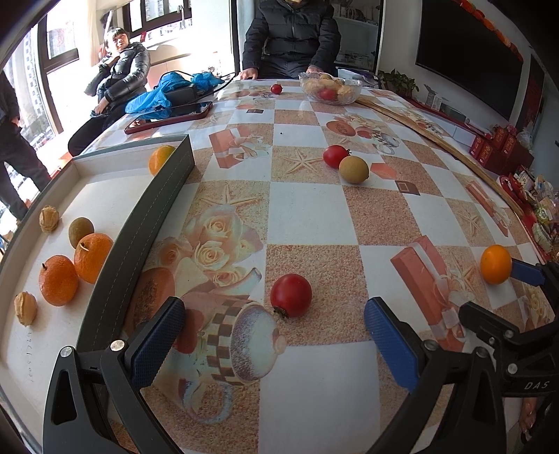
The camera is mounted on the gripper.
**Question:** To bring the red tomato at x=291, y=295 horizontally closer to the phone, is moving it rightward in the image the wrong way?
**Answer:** yes

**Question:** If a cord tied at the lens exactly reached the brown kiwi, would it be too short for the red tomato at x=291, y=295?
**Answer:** no

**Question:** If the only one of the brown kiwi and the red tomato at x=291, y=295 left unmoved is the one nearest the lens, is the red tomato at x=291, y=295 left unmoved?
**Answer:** yes

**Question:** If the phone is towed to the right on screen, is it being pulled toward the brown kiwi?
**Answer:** yes

